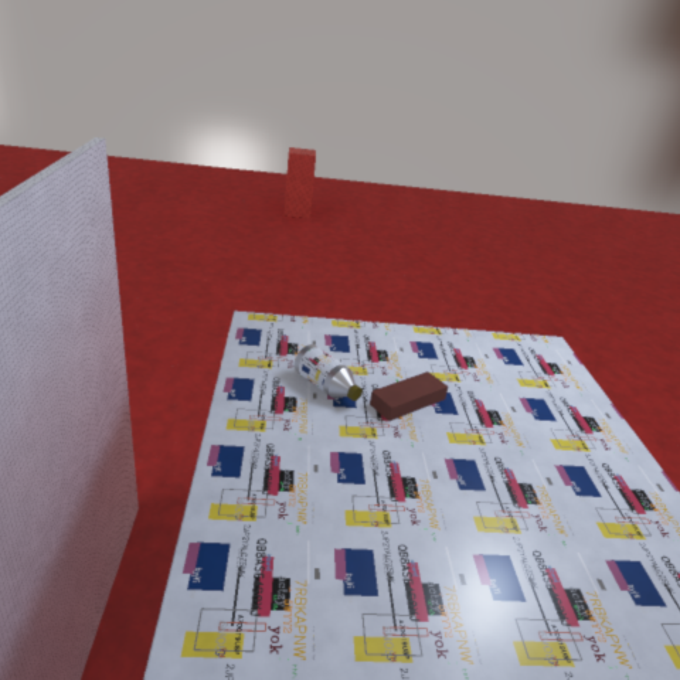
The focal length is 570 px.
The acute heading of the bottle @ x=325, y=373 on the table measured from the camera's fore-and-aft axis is 47 deg.
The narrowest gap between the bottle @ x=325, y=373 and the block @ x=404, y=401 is 20 mm.
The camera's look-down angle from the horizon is 30 deg.
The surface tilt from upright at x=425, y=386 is 88 deg.
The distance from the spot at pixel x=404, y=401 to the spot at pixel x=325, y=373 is 165 mm.
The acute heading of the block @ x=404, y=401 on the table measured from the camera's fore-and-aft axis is 50 deg.
